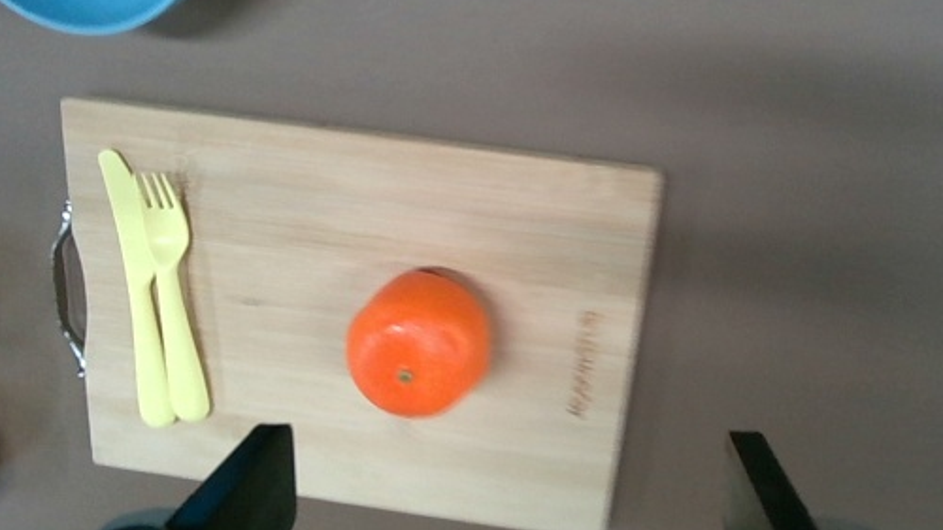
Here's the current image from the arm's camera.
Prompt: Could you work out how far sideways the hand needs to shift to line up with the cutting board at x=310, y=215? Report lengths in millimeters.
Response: left 127

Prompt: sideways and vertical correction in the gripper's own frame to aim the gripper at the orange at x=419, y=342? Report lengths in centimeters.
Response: left 5.8 / down 2.8

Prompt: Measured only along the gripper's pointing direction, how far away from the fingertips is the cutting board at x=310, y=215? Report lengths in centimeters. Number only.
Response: 24.5

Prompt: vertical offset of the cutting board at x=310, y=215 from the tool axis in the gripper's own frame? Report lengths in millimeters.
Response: up 29

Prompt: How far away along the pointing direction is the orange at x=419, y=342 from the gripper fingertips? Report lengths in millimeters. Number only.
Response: 196

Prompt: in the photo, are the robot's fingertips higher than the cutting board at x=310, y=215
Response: no

